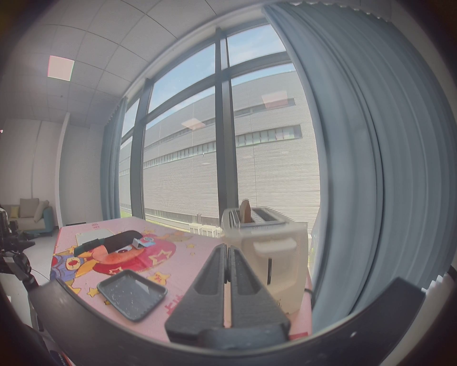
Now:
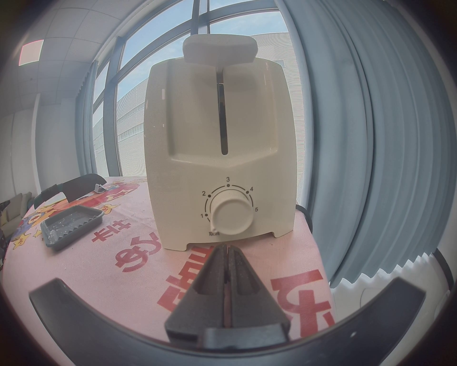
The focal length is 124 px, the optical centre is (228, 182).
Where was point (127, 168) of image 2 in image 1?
[150, 205]
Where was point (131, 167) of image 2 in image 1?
[155, 205]
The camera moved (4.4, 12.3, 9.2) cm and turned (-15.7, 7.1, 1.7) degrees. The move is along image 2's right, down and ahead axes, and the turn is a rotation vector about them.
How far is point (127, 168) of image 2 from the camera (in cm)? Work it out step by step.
Same point in image 1: (150, 205)
Lens distortion: too large to triangulate
Depth by eye: about 126.9 cm
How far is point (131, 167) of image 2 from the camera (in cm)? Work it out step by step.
Same point in image 1: (155, 205)
Lens distortion: too large to triangulate
Depth by eye: about 120.8 cm
